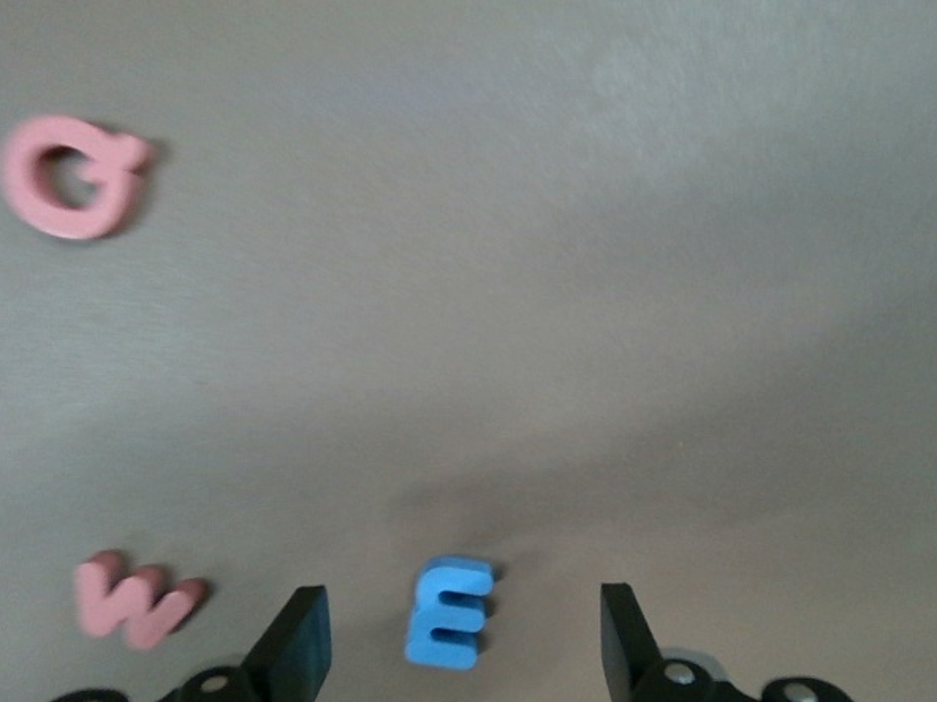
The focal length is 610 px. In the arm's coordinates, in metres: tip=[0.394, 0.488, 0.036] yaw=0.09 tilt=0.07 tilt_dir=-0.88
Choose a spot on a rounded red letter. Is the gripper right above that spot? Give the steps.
Rounded red letter: pixel (67, 174)
Going straight down, the gripper lands at: (466, 538)
Offset right in the image ≈ -0.113 m
Offset up in the image ≈ 0.117 m
Image right, in the arm's axes = (cos(yaw), sin(yaw)) = (cos(0.09), sin(0.09)) = (0.996, 0.090)
Image up, in the arm's axes = (-sin(yaw), cos(yaw)) = (-0.090, 0.996)
Move = offset right × image right + offset up × image up = -0.113 × (0.996, 0.090) + 0.117 × (-0.090, 0.996) = (-0.123, 0.106) m
Target = tip + move = (0.394, 0.488) + (-0.123, 0.106) = (0.271, 0.594) m
Length of the move = √((-0.123)² + 0.106²) = 0.162 m
Lined up (within 0.02 m)? 0.162 ≥ 0.02, so no
